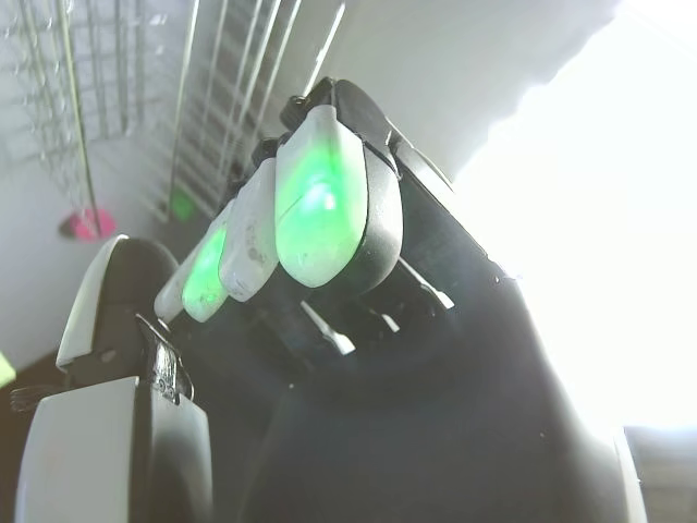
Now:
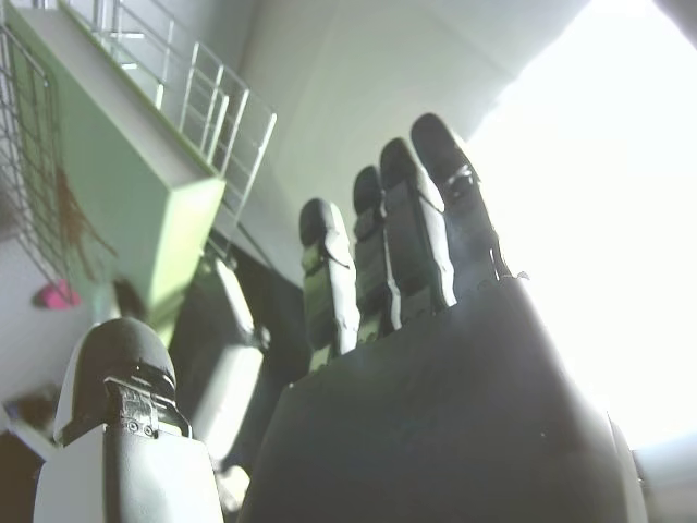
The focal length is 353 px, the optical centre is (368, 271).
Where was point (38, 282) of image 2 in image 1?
[67, 212]
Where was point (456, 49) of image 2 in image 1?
out of view
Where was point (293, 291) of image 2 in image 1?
hidden
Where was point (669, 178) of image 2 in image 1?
out of view
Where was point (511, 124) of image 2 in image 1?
[622, 39]
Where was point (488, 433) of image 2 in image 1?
on the gripper
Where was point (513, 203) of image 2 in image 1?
[606, 142]
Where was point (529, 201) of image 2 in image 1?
[627, 140]
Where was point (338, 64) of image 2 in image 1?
out of view
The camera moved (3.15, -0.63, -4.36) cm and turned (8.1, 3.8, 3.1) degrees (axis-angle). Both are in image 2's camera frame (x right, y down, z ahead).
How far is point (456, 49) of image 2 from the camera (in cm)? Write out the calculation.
Same point in image 1: out of view, so can't triangulate
Depth by eye: about 34.9 cm
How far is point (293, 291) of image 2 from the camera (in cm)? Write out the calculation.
Same point in image 1: hidden, so can't triangulate
Depth by eye: about 57.5 cm
